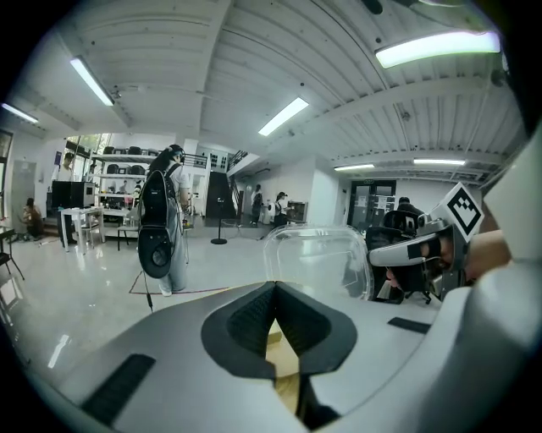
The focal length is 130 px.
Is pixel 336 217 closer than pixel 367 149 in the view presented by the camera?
No

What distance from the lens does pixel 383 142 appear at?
2.139m

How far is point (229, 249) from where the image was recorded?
268.0 centimetres

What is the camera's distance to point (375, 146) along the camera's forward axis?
2423mm

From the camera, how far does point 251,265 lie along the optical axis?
6.979 feet

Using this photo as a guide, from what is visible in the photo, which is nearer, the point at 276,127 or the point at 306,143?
the point at 276,127

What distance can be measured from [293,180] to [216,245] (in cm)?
314.5

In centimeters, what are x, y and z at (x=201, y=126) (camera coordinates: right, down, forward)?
(-180.8, -230.8, 258.0)

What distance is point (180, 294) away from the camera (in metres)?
1.114

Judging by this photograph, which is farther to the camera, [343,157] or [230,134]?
[343,157]

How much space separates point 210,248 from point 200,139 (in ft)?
9.080

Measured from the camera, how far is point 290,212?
4.286m

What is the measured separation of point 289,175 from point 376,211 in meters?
3.577

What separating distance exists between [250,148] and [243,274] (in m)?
3.388

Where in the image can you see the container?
[318,259]

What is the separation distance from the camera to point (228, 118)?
7.635ft

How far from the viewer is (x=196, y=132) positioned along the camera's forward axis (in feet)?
8.749

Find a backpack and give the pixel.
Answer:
[163,215]

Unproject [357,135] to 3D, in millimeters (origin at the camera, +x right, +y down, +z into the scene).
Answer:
(1860, -1819, 2250)
